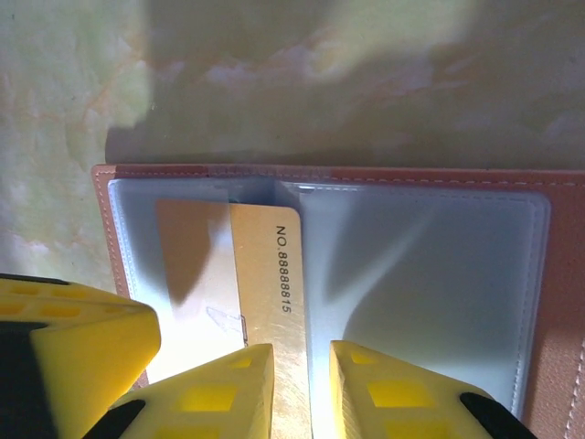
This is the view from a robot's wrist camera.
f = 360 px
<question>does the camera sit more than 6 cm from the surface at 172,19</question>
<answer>yes</answer>
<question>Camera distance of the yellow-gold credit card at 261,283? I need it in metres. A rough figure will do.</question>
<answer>0.11 m</answer>
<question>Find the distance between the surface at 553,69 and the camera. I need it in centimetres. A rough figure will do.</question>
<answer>7 cm</answer>
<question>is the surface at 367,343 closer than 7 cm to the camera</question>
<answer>no</answer>
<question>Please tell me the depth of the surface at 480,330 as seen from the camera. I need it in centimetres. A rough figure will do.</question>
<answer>8 cm</answer>
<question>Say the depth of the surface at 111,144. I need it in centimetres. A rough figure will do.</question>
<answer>14 cm</answer>
